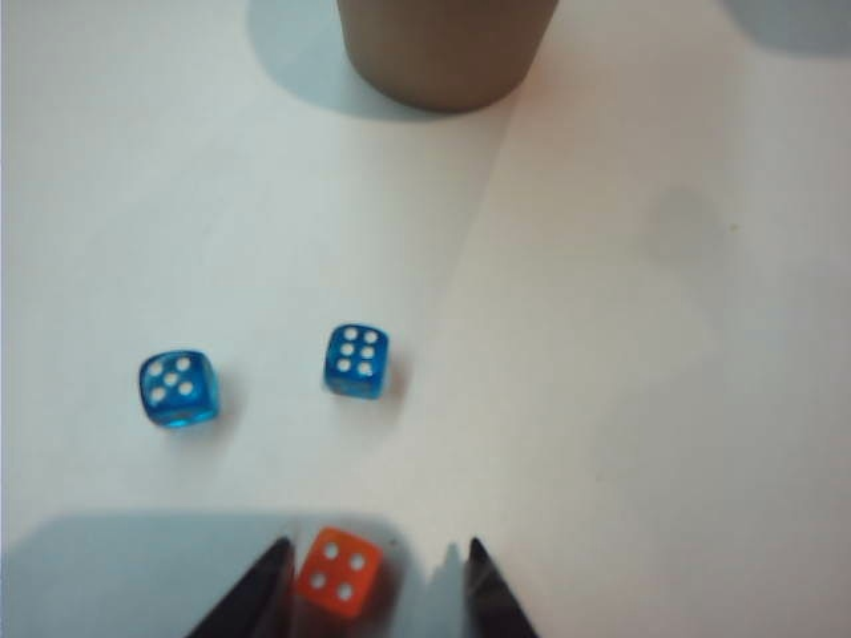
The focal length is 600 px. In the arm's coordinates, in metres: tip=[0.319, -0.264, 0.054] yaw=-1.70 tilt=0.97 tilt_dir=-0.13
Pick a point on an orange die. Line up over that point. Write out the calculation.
Orange die: pixel (341, 573)
Spot straight below the gripper: (382, 567)
Error right in the image ≈ -0.007 m
Error up in the image ≈ -0.001 m
Image right, in the arm's axes = (cos(yaw), sin(yaw)) = (cos(-1.70), sin(-1.70)) = (-0.129, -0.992)
Image up, in the arm's axes = (-sin(yaw), cos(yaw)) = (0.992, -0.129)
Move = error right * image right + error up * image up = -0.007 * (-0.129, -0.992) + (-0.001) * (0.992, -0.129) = (0.000, 0.007) m
New position = tip + move = (0.319, -0.264) + (0.000, 0.007) = (0.319, -0.257) m
Distance to move = sqrt(0.000^2 + 0.007^2) = 0.007 m
Lined up to begin with (within 0.02 m)? 0.007 < 0.02, so yes
